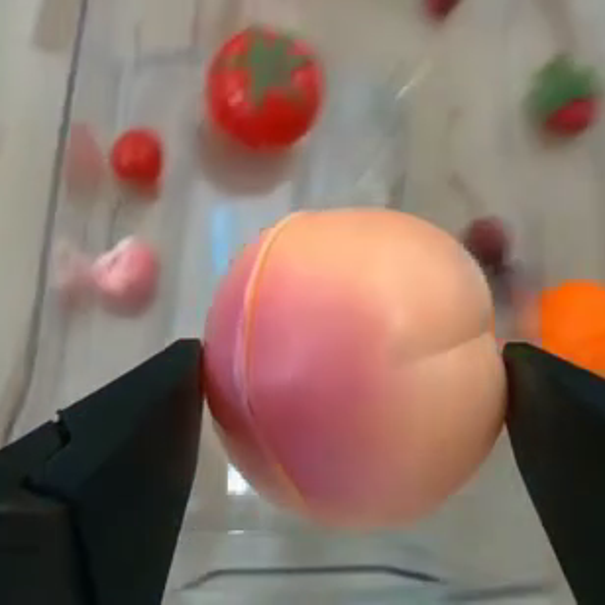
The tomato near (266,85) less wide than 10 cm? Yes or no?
Yes

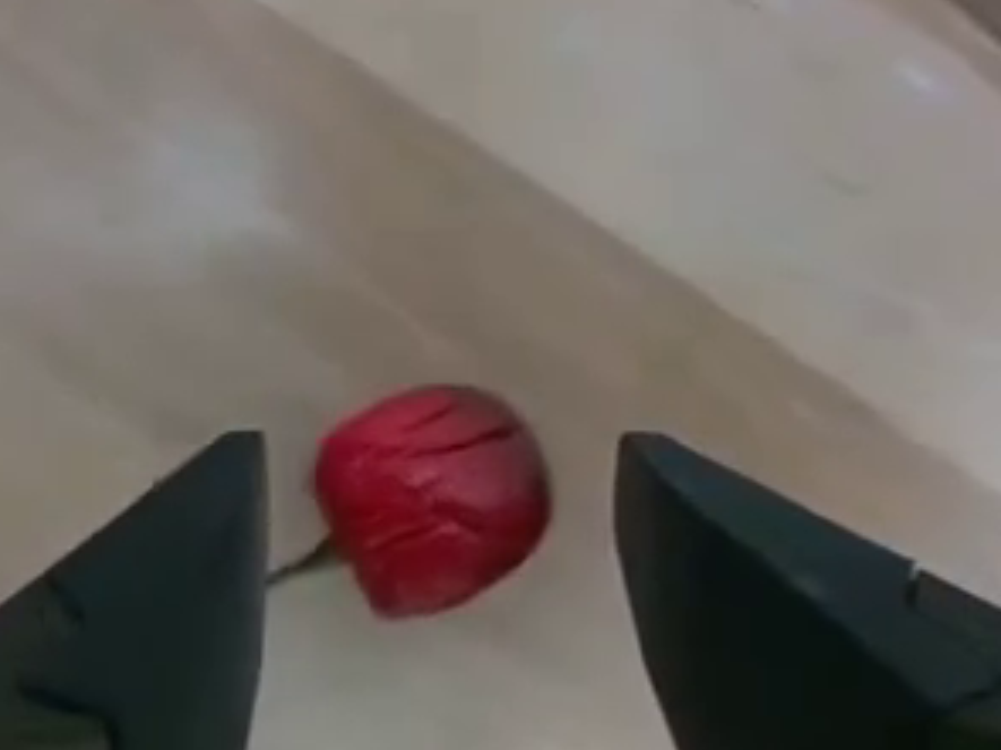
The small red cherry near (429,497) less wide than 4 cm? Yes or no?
Yes

